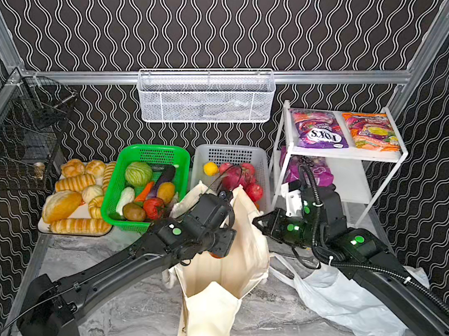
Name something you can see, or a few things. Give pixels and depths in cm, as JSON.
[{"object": "purple Fox's candy bag", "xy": [314, 129], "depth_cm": 80.6}, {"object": "large round bread loaf", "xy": [56, 205], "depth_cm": 104.0}, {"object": "black wire rack", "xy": [22, 151], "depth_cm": 94.0}, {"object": "purple eggplant", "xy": [167, 170], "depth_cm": 117.5}, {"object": "green cabbage", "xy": [137, 173], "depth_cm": 110.1}, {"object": "braided bread", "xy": [72, 183], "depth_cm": 113.0}]
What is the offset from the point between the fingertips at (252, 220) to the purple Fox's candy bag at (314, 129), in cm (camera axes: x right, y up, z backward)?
16.9, 23.6, -4.6
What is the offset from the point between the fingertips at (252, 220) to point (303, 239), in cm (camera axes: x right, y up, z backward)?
7.7, -2.9, 14.1
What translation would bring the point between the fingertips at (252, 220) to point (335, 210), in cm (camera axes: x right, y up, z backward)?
11.4, 3.0, 19.8
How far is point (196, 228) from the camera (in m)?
0.589
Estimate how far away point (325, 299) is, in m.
0.855
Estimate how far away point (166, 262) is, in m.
0.532
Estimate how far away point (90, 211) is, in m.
1.059
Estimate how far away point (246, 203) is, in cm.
78.7
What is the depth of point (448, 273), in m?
0.805
